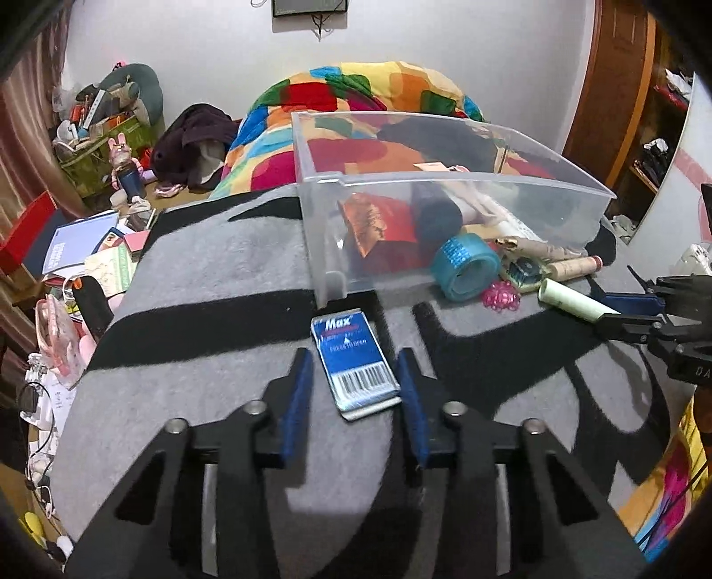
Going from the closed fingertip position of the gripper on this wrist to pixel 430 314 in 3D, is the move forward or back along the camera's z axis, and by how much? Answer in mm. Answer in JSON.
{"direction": "forward", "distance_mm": 20}

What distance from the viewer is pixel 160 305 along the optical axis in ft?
0.466

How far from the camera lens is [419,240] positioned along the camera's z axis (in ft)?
0.457

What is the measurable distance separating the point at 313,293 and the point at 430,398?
95mm

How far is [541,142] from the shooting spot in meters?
1.734

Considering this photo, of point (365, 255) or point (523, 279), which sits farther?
point (523, 279)

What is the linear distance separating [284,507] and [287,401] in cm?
4.9

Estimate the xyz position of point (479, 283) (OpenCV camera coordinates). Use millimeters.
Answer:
(72, -2, 151)

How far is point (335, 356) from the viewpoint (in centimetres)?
12.3

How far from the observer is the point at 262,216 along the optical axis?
0.654ft

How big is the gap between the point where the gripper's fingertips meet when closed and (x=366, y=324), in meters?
0.018

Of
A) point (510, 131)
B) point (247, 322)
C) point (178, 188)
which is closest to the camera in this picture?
point (247, 322)

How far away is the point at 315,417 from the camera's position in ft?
0.356

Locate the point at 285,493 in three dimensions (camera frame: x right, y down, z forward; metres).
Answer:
(-0.028, 0.082, 0.083)

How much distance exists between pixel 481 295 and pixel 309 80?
32.12 inches

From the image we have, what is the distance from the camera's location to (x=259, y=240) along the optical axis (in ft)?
0.600

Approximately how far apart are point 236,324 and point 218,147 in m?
0.816

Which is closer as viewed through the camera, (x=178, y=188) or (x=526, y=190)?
(x=526, y=190)

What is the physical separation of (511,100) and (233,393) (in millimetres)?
2318

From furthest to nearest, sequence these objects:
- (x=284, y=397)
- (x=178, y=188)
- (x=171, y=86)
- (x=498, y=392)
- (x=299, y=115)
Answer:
1. (x=171, y=86)
2. (x=178, y=188)
3. (x=299, y=115)
4. (x=498, y=392)
5. (x=284, y=397)

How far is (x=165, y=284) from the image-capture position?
0.508ft

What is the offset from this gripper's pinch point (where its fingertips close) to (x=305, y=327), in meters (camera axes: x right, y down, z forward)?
(-0.027, -0.014, 0.012)

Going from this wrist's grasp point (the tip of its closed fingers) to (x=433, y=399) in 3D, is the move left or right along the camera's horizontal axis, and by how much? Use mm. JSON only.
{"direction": "right", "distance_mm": 26}

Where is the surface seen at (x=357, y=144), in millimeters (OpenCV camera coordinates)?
(0, -137, 239)

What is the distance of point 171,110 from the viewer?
3.773ft

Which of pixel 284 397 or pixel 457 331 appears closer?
pixel 284 397

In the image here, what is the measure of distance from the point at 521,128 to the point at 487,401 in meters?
2.392
